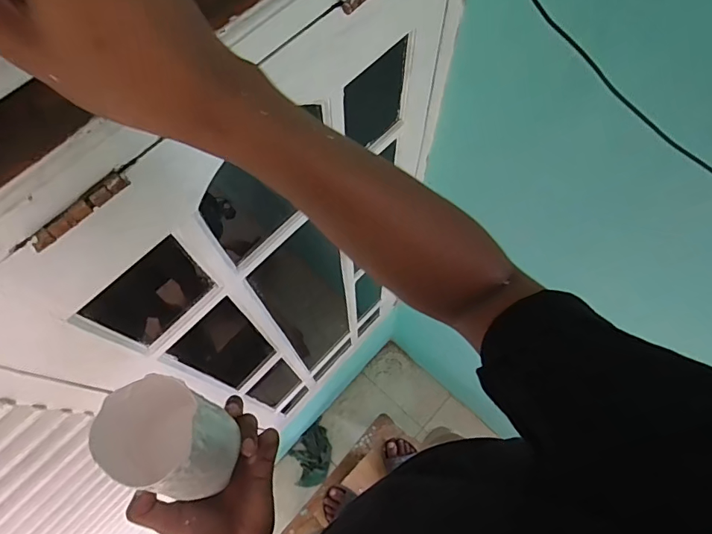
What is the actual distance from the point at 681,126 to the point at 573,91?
0.414ft

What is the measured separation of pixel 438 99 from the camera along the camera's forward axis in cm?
74.7

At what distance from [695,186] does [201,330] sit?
4.458 feet

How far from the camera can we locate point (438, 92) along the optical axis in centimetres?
73.1

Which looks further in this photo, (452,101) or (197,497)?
(452,101)

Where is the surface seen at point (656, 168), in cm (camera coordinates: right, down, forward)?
(34.8, -11.3, 52.7)

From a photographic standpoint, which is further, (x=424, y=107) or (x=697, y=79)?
(x=424, y=107)

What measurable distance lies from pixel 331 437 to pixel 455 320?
2.002 meters

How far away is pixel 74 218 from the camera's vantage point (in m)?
0.338

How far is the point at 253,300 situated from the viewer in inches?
28.56

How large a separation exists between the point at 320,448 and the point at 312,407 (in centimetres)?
18.9

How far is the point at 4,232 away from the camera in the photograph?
12.33 inches

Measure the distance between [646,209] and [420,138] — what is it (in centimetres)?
37.0

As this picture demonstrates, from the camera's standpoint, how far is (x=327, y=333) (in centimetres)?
206.0

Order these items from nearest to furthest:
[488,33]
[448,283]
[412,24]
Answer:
[448,283]
[412,24]
[488,33]

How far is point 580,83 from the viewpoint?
1.743 ft

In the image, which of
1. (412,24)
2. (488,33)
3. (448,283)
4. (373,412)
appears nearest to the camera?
(448,283)

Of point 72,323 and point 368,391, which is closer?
point 72,323

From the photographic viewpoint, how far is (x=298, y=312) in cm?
203.7

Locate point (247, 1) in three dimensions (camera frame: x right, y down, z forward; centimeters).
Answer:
(-8.6, -21.1, 36.3)

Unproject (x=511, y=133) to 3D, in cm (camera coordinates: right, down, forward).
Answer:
(24.2, -20.8, 70.7)

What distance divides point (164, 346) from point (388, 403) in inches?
70.88

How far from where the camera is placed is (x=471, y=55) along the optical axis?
69.2cm
